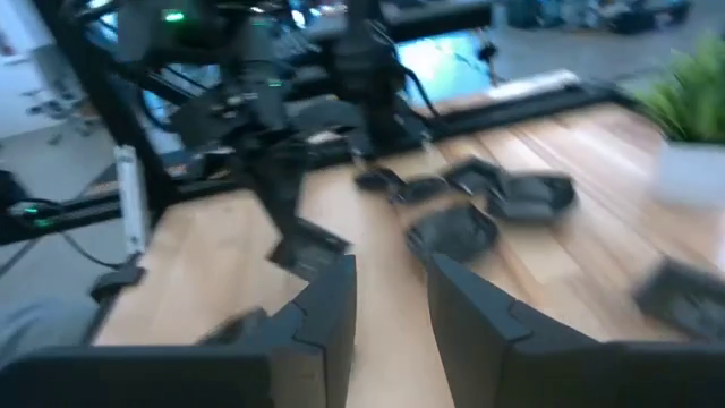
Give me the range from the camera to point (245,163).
Roughly 13.0 inches from the viewpoint.

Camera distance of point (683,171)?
13.4 inches.

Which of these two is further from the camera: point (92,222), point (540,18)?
Point (540,18) is deeper.

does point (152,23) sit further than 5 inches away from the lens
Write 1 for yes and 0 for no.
1

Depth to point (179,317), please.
Depth: 14.6 inches.

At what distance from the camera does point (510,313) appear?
It's 2.7 inches away.

